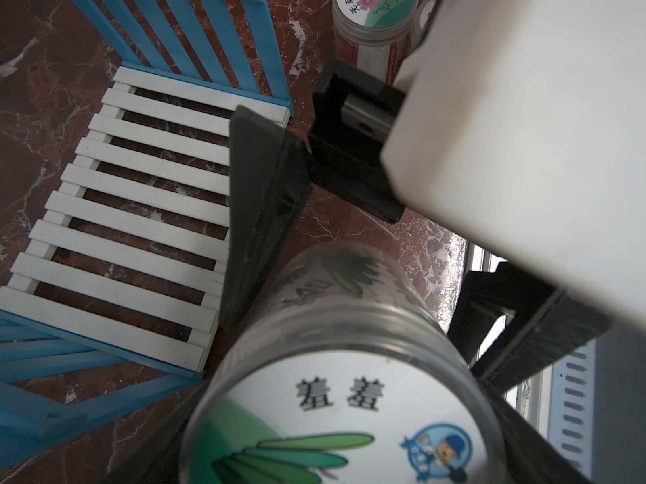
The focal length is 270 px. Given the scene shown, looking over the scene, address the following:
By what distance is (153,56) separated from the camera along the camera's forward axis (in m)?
0.319

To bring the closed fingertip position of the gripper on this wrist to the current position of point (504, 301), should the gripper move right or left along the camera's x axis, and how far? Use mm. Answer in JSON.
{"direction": "right", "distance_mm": 67}

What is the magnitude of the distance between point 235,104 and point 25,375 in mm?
278

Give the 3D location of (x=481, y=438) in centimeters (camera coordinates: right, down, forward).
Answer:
(3.7, 4.3, 6.1)

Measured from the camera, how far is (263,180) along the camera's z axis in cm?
9.7

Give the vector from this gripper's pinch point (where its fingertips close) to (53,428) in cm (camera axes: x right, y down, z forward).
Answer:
(-13.1, 3.1, 4.0)

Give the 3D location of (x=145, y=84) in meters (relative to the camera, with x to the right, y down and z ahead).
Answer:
(-0.206, -0.173, 0.334)

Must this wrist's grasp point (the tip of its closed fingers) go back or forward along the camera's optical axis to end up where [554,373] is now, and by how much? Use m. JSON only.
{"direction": "forward", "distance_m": 0.149}

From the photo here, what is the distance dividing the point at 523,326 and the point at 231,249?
0.357 ft

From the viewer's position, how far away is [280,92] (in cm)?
30.4

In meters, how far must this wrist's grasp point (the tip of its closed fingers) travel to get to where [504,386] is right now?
0.060

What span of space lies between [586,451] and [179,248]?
42.1 cm

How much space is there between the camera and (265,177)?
0.318 ft

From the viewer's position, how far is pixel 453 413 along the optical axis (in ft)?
0.192

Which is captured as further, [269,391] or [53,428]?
[53,428]

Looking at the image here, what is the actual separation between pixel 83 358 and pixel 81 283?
0.079m

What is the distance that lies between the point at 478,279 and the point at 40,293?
398 millimetres

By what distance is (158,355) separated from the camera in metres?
0.261

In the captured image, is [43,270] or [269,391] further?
[43,270]

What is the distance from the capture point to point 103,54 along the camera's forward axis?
1.230 feet

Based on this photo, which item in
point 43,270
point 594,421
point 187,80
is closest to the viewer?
point 594,421

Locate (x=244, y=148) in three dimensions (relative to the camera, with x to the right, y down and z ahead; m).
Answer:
(-0.027, -0.030, 0.096)

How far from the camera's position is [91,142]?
320mm

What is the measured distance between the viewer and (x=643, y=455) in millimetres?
223

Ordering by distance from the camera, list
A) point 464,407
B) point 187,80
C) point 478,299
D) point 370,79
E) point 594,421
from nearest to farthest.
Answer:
1. point 464,407
2. point 370,79
3. point 478,299
4. point 594,421
5. point 187,80

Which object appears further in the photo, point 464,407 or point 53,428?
point 53,428

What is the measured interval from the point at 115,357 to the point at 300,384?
279 millimetres
